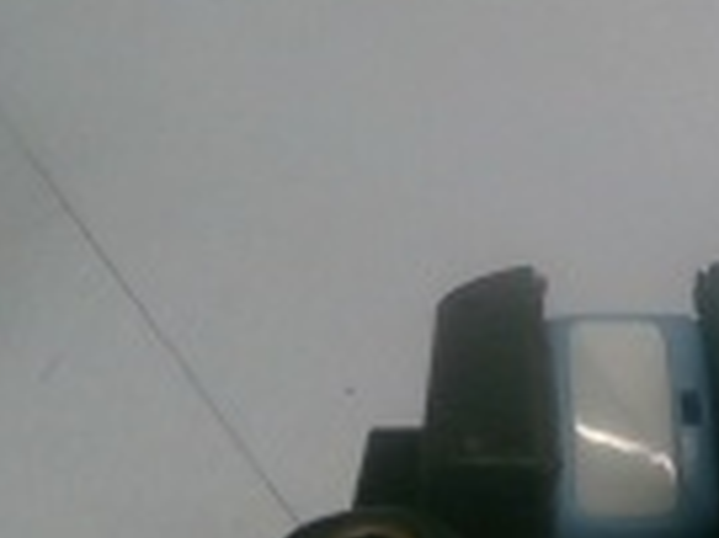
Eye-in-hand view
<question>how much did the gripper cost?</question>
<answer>can't tell from a photo</answer>
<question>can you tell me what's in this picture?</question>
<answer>it's a blurry view of a plain grey surface with a thin dark line across it, with some dark gripper-like parts and a pale blue thing with a shiny whitish panel at the lower right.</answer>
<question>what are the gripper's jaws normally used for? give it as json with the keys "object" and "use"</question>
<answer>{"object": "gripper jaws", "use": "grasping and holding things"}</answer>
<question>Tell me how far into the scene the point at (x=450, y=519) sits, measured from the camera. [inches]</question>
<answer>I'd say 3.0 in.</answer>
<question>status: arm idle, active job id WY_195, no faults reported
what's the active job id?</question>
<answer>WY_195</answer>
